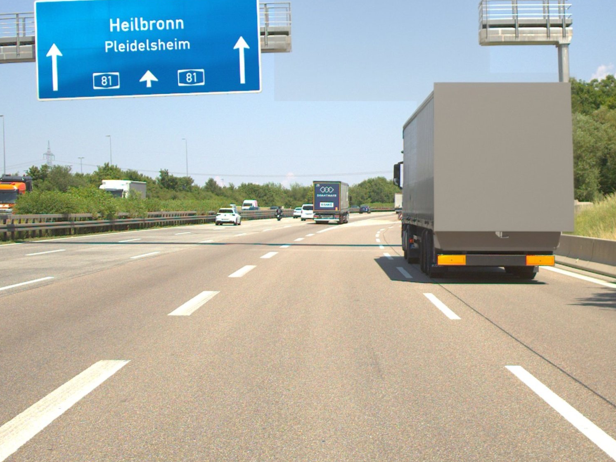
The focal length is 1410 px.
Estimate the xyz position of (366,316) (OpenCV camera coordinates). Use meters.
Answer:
(0.84, 1.21, 20.25)

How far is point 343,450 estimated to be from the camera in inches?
358

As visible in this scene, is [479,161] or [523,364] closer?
[523,364]

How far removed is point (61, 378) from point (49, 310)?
8.02m

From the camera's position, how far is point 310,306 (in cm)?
2225

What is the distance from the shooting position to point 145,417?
410 inches

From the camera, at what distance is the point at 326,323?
18.9 meters

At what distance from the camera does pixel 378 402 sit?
11.2 metres

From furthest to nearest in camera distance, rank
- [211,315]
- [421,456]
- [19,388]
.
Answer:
[211,315] > [19,388] > [421,456]

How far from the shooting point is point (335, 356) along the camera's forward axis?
14.7 metres

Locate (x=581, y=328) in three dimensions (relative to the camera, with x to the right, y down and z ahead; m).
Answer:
(3.52, 1.25, 18.15)

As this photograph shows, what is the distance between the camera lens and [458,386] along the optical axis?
12.4 meters

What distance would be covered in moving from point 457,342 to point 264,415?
20.5 ft

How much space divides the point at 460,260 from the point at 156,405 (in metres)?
17.5

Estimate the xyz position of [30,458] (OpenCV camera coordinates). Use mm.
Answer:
(-1697, 1381, 8682)

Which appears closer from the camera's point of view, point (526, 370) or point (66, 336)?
point (526, 370)

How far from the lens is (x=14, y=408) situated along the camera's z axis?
10.8 metres

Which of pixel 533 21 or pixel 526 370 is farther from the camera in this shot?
pixel 533 21

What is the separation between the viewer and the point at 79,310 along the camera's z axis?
20728mm

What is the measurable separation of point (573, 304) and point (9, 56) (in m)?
39.1

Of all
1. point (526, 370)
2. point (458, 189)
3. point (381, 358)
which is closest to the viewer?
point (526, 370)

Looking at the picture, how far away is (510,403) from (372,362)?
3325mm

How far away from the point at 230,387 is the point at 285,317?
7.66 metres
